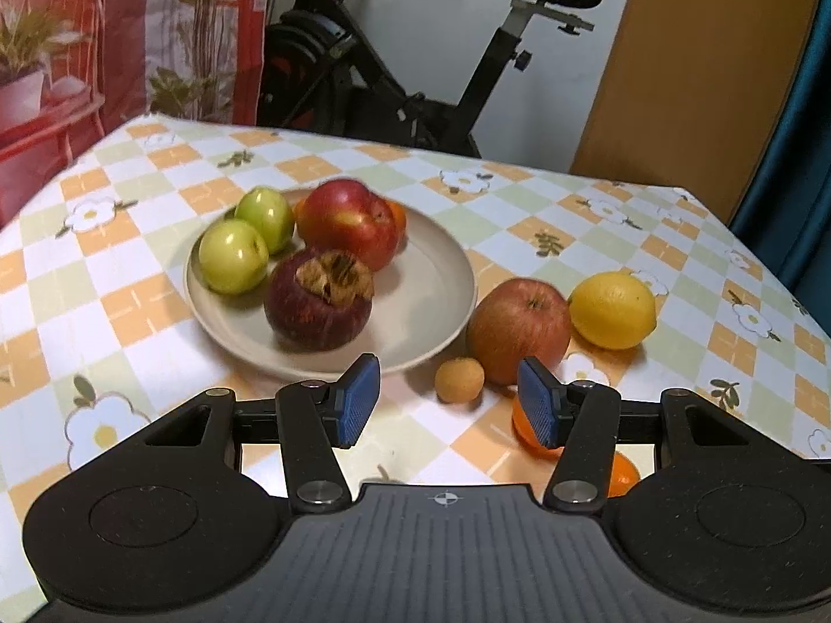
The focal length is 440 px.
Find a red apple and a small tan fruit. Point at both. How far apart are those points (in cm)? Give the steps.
Red apple: at (349, 221), depth ≈ 25.8 cm
Small tan fruit: at (459, 378), depth ≈ 22.7 cm
Gap across the image ≈ 10.9 cm
Depth gap = 25.8 − 22.7 = 3.1 cm
Total distance = √(gap across the image² + depth gap²) = √(10.9² + 3.1²) = 11.3 cm
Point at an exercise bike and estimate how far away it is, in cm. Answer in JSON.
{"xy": [363, 56], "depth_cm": 105.7}
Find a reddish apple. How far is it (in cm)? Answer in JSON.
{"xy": [517, 331], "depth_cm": 23.0}
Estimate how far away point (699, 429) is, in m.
0.078
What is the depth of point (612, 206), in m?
0.518
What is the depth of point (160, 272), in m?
0.261
